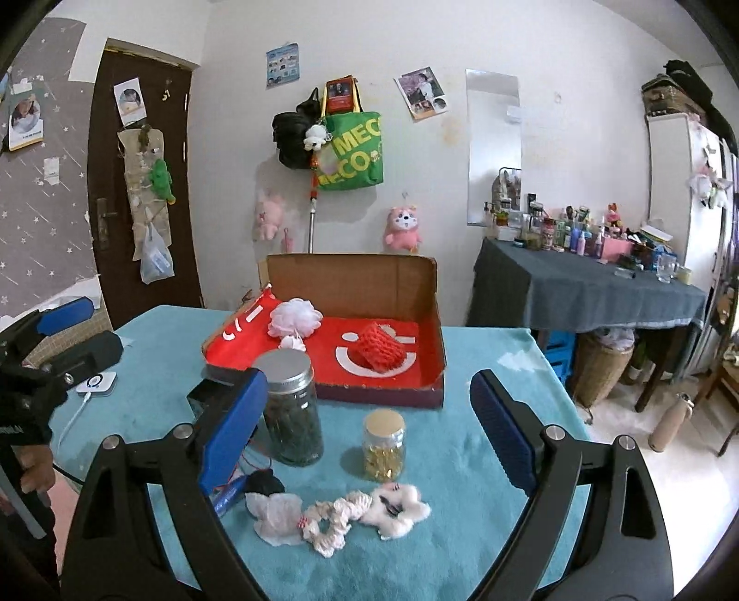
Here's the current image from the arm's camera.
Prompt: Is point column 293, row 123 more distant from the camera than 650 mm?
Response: Yes

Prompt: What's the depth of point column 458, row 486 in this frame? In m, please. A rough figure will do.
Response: Approximately 0.24 m

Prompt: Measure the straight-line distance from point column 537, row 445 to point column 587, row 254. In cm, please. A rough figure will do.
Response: Approximately 150 cm

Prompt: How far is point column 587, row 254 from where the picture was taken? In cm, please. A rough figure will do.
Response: Approximately 111 cm

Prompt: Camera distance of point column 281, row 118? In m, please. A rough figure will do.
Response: Approximately 1.12 m

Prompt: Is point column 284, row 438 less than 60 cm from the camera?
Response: Yes

